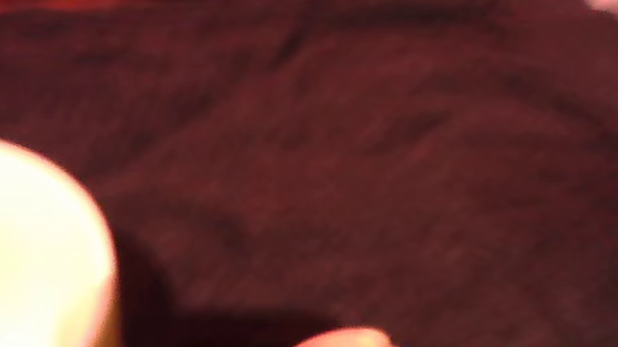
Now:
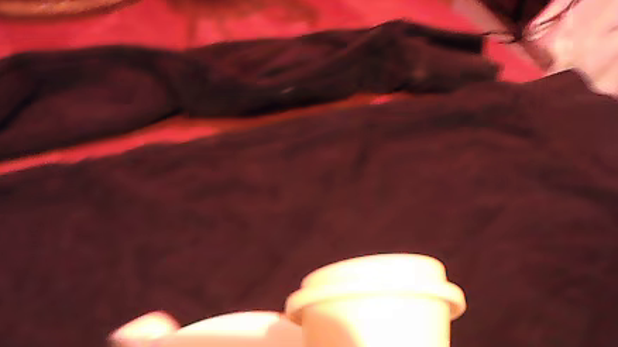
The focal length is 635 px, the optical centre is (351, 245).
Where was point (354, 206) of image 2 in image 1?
[267, 96]
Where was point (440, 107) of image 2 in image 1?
[402, 2]
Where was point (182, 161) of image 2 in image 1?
[66, 26]
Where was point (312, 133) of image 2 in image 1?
[237, 13]
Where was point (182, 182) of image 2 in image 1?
[58, 48]
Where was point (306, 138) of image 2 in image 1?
[229, 19]
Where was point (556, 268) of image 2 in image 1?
[503, 187]
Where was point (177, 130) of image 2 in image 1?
out of view
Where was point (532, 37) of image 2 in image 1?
out of view
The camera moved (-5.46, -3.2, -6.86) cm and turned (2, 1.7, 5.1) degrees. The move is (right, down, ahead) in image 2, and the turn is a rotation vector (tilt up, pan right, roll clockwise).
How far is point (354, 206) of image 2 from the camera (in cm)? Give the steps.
In image 1: (267, 96)
Lens distortion: small
With the camera's turn undone = (267, 96) rotated by (-2, -1.7, -5.1) degrees = (237, 127)
Disparity in x = 237 - 354 = -117 px
Pixels from centre = 237 - 351 = -114 px
Depth = (focal length · move right - pixels from centre · move ahead) / disparity = (635 · (-5.46) - (-114) · (-6.86)) / (-117) = (-3467.1 - 782.04) / (-117) = -4249.14 / (-117) = 36.3 cm
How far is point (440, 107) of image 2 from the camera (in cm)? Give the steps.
In image 1: (402, 2)
Lens distortion: small
With the camera's turn undone = (402, 2) rotated by (-2, -1.7, -5.1) degrees = (362, 25)
Disparity in y = 25 - 107 = -82 px
Pixels from centre = 25 - 245 = -220 px
Depth = (focal length · move down - pixels from centre · move ahead) / disparity = (635 · (-3.2) - (-220) · (-6.86)) / (-82) = (-2032 - 1509.2) / (-82) = -3541.2 / (-82) = 43.2 cm
